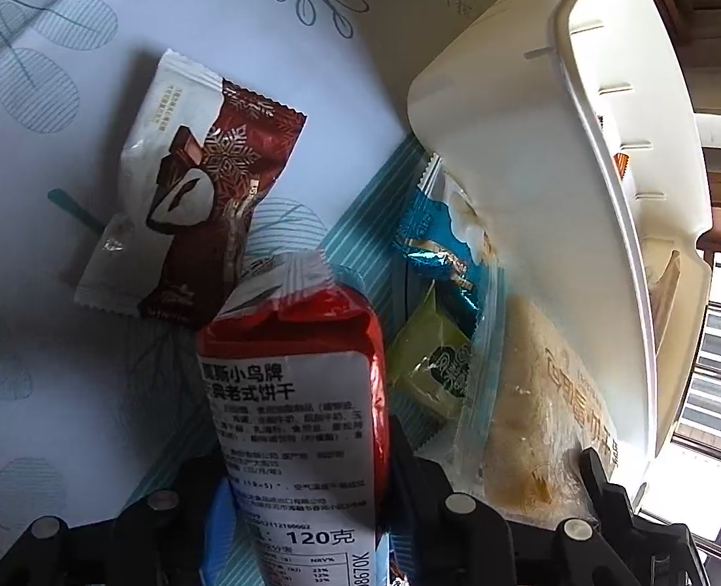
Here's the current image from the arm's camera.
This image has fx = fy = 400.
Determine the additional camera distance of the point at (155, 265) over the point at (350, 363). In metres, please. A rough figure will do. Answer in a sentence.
The point at (155, 265) is farther from the camera than the point at (350, 363) by 0.03 m.
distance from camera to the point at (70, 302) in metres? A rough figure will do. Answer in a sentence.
The distance between the camera and the point at (70, 302) comes out to 0.10 m.
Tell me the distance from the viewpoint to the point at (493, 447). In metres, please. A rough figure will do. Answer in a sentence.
The point at (493, 447) appears at a camera distance of 0.12 m.
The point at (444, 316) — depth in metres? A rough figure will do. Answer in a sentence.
The distance from the camera to the point at (444, 316) is 0.17 m.
